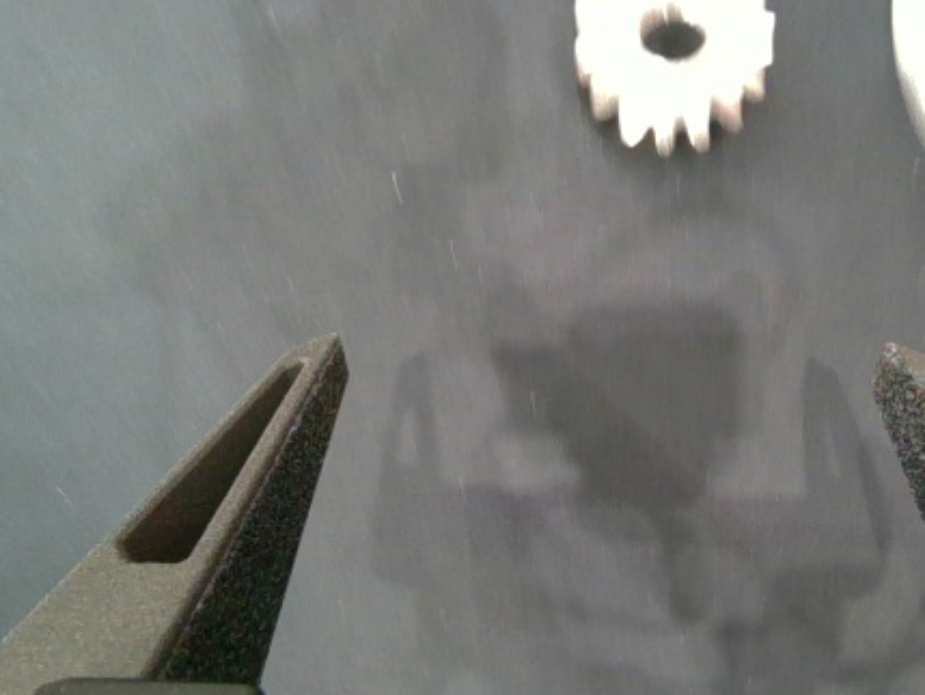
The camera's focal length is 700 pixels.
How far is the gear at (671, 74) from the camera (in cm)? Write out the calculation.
Physical size ≈ 4.2 cm
Edges: (578, 74), (764, 74)
Size in pixels = 764 - 578 = 186 px
Distance from the camera = focal length * physical size / size in pixels = 700 * 4.2 / 186 = 15.8 cm
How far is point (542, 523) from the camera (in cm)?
18.4
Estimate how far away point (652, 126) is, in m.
0.16
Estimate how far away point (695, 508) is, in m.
0.18
